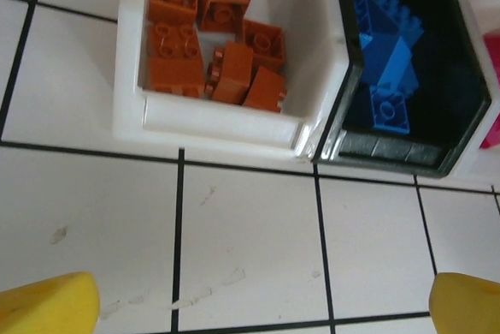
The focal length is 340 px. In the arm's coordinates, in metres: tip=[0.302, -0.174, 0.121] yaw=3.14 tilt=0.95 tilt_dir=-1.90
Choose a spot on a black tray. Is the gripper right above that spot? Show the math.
Black tray: pixel (397, 150)
Going straight down, the gripper lands at: (181, 302)
Gap right in the picture ≈ 0.134 m
Gap up in the picture ≈ 0.100 m
Picture right, in the arm's axes = (cos(yaw), sin(yaw)) = (cos(3.14), sin(3.14)) = (-1.000, 0.002)
Picture up, in the arm's axes = (-sin(yaw), cos(yaw)) = (-0.002, -1.000)
Move = gap right × picture right + gap up × picture up = 0.134 × (-1.000, 0.002) + 0.100 × (-0.002, -1.000) = (-0.134, -0.100) m
New position = tip + move = (0.302, -0.174) + (-0.134, -0.100) = (0.168, -0.274) m
Length of the move = √((-0.134)² + (-0.100)²) = 0.167 m
Lined up (within 0.02 m)? 0.167 ≥ 0.02, so no
